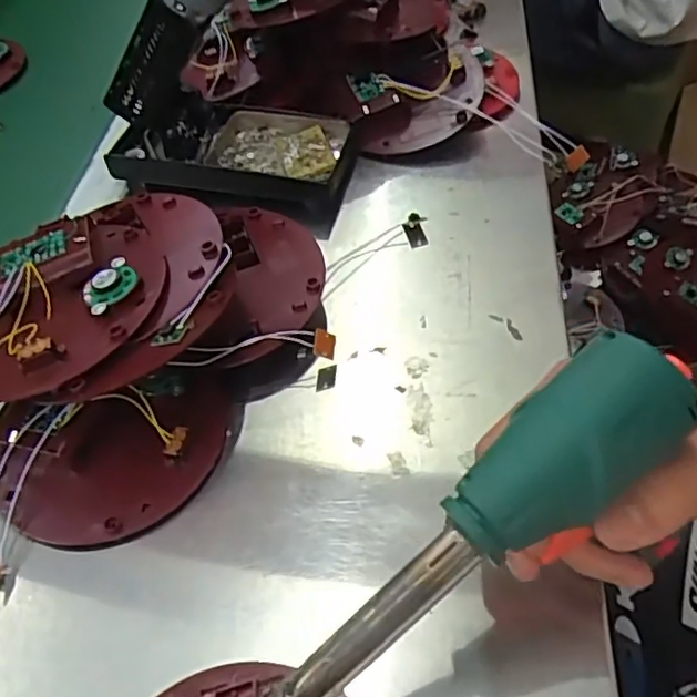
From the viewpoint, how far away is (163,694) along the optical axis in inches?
10.76

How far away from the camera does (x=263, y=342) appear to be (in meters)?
0.365

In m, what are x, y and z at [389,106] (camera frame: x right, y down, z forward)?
(0.030, -0.177, 0.498)

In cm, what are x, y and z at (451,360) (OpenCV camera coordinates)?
(5.8, 0.7, 38.5)

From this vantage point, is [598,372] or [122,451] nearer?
[598,372]

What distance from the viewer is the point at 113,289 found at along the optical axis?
331 millimetres

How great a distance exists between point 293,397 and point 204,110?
247 mm

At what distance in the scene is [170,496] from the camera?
0.332 meters

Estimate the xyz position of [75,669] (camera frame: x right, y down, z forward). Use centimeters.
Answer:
(-11.5, 13.6, 28.9)

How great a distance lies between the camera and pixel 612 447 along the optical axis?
220mm

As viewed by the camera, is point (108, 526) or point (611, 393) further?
point (108, 526)

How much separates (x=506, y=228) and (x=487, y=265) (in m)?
0.038

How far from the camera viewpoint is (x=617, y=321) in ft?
2.689

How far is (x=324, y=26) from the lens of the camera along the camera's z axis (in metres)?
0.481

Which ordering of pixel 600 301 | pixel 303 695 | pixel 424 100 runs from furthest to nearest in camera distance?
pixel 600 301
pixel 424 100
pixel 303 695

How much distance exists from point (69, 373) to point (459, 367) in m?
0.203

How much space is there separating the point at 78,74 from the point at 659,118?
1.001 m

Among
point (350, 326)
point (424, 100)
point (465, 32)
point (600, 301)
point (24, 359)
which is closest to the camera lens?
point (24, 359)

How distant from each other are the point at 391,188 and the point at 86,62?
3.186ft

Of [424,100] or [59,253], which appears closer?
[59,253]

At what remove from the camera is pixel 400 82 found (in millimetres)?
505

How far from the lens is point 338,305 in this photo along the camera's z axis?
1.381ft

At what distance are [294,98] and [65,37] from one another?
0.837 meters
